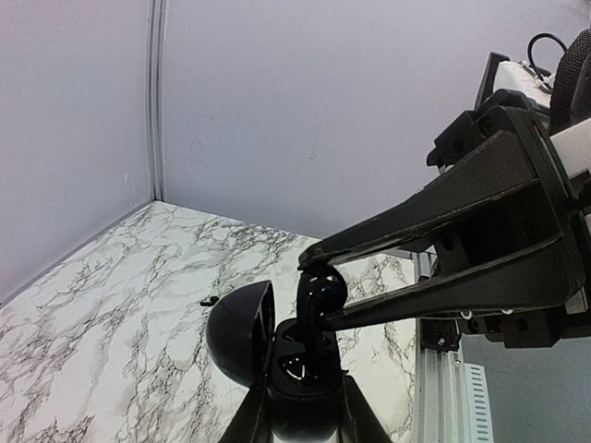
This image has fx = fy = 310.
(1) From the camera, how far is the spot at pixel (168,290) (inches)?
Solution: 20.2 in
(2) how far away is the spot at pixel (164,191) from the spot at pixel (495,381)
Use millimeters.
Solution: 937 mm
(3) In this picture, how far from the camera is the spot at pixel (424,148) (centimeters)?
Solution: 62.3 cm
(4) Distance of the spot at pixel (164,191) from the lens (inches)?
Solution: 34.3 in
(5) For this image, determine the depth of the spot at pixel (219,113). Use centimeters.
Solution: 71.8 cm
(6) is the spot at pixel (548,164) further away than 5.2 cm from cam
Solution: yes
